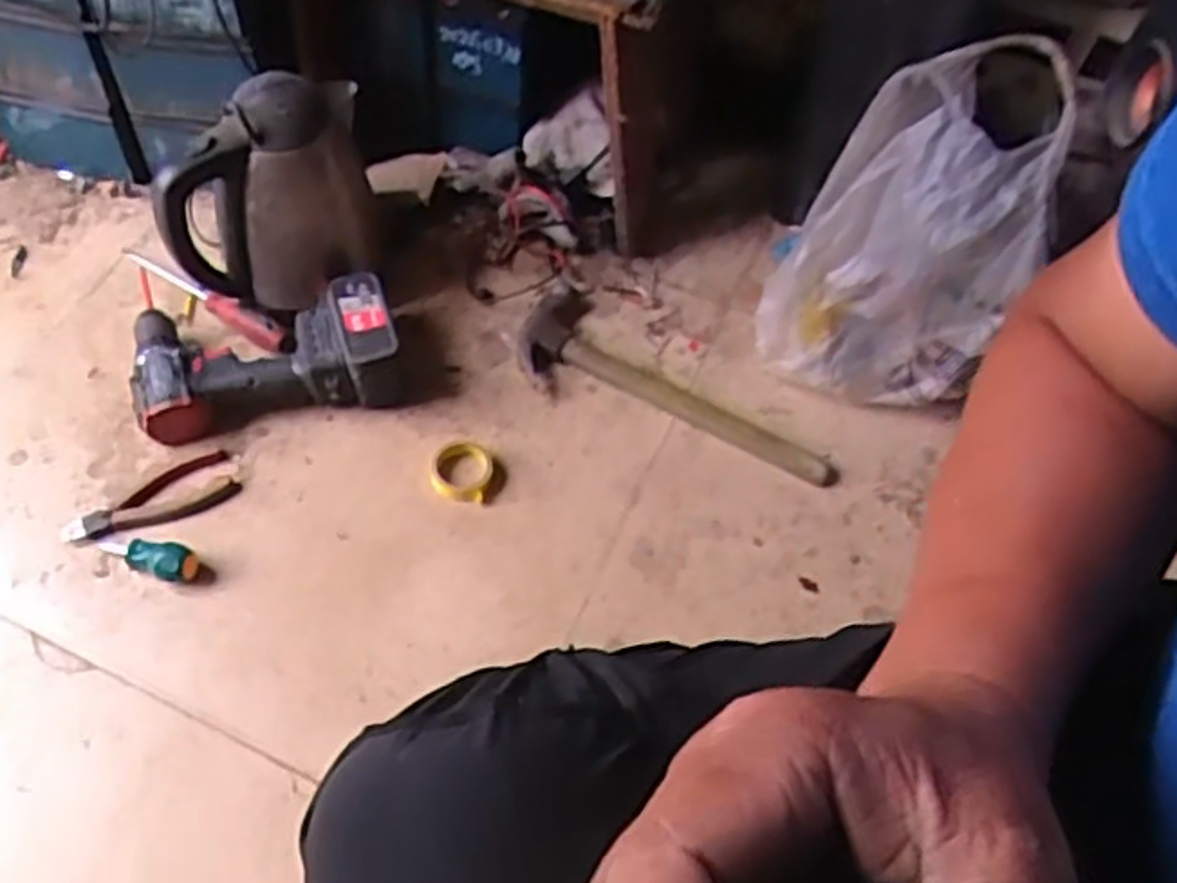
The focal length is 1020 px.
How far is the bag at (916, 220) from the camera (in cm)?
89.4
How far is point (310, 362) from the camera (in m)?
0.919
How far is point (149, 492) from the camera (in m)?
0.897
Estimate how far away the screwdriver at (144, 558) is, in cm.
87.1
